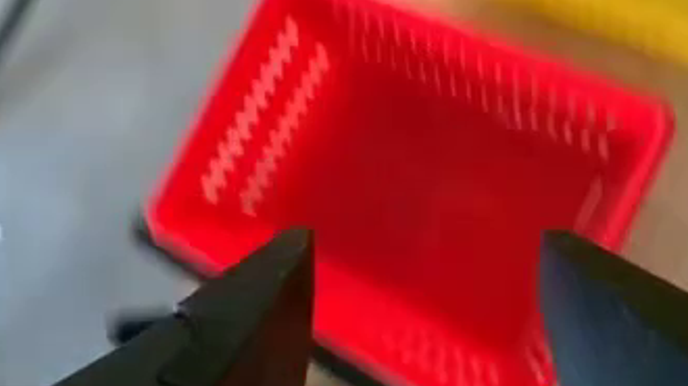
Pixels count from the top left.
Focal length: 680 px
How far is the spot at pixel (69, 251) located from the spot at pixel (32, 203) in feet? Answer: around 0.5 ft
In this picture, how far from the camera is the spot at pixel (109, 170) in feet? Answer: around 4.9 ft
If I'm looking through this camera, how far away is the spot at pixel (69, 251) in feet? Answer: around 4.9 ft
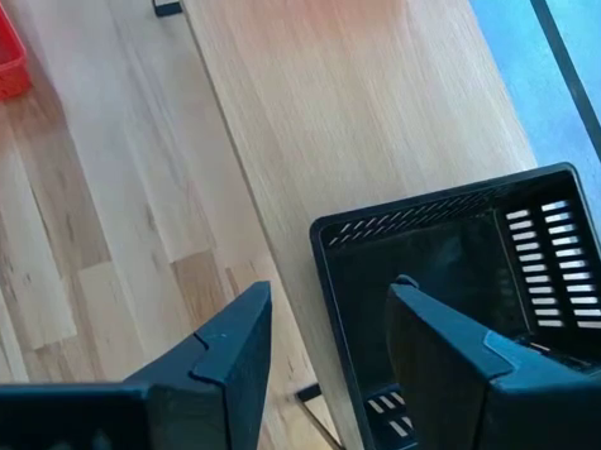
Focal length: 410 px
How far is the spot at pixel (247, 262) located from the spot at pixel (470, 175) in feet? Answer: around 0.7 ft
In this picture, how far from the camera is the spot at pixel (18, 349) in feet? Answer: around 1.1 ft
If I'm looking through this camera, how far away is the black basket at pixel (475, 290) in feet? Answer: around 0.9 ft
